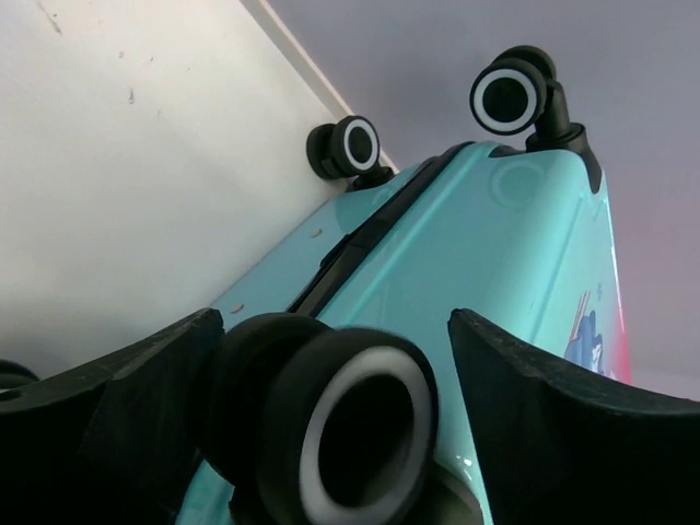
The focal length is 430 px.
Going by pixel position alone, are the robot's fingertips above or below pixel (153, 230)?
below
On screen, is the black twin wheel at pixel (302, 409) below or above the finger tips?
below
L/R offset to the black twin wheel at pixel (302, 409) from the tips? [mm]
5 mm to the left
